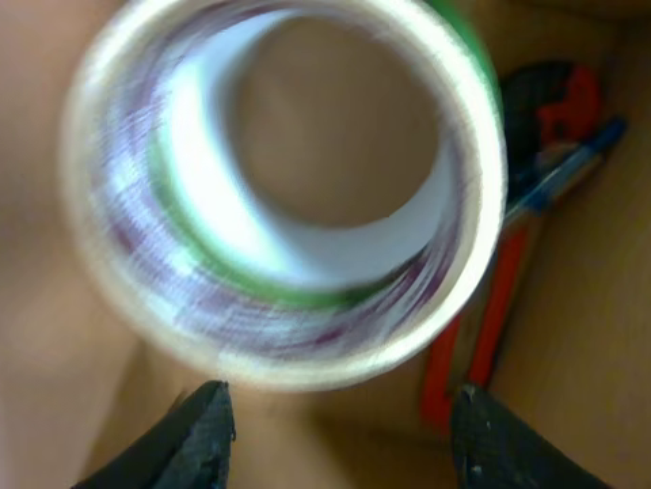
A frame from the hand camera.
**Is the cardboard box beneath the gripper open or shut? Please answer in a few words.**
It is open.

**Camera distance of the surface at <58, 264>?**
Approx. 0.198 m

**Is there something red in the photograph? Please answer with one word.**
Yes

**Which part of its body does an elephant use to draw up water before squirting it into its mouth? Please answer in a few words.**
Its trunk.

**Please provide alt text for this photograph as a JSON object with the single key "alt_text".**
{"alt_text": "A roll of tape close to the camera above a brown box holding a red and black object and a blue-ended pen, with two dark gripper fingers at the lower edge."}

